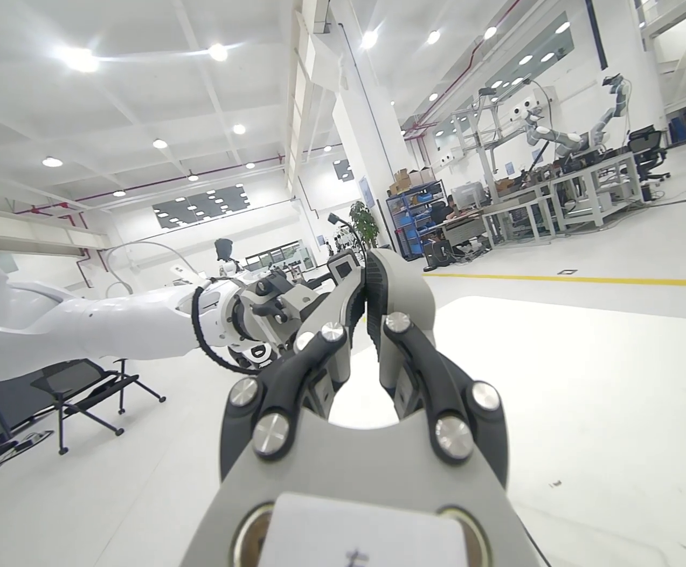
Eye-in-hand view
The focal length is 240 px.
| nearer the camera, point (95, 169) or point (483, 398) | Point (483, 398) |
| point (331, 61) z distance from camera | 358 cm |
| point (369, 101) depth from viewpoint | 403 cm |
